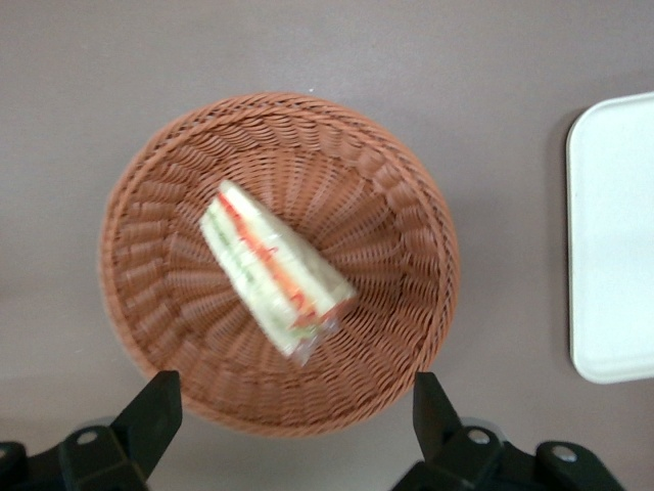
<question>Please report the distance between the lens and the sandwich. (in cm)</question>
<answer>27.1 cm</answer>
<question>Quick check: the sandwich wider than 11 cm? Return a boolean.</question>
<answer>false</answer>
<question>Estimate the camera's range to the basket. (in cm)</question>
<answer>34.0 cm</answer>
